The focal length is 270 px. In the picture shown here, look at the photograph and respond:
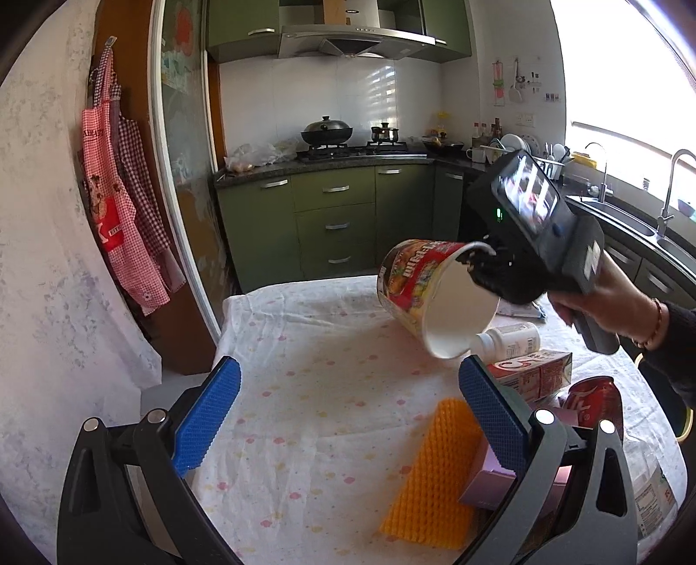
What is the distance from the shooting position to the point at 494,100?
1299mm

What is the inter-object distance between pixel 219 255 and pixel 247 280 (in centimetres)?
30.6

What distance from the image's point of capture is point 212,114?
1.26 meters

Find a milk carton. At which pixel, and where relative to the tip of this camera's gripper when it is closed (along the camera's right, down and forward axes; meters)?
(535, 374), offset (0.181, 0.049, 0.066)

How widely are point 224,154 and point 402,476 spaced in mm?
1865

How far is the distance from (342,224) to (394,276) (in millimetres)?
1258

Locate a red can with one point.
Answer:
(596, 402)

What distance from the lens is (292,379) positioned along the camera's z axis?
286mm

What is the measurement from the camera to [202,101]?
3.463 ft

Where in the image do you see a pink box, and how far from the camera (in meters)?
(487, 483), 0.117 meters

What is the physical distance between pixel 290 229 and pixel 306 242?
119 millimetres

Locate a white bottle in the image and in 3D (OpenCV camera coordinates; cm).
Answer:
(509, 341), at (18.1, 6.1, 25.1)

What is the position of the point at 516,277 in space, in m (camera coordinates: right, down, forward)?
(0.137, -0.007, 0.183)

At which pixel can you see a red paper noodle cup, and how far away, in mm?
(431,296), 235 mm

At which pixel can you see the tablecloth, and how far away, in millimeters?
(313,374), 292 millimeters

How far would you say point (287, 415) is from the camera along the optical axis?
24.6 centimetres

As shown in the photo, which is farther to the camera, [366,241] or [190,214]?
[366,241]

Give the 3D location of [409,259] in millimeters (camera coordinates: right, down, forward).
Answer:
(71, -30, 288)

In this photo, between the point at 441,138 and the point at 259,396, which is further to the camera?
the point at 441,138

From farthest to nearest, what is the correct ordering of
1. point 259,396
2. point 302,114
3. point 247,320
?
1. point 302,114
2. point 247,320
3. point 259,396

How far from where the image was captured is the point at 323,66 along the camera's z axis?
4.573ft

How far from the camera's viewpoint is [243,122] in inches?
57.94

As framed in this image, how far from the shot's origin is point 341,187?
1.40 m
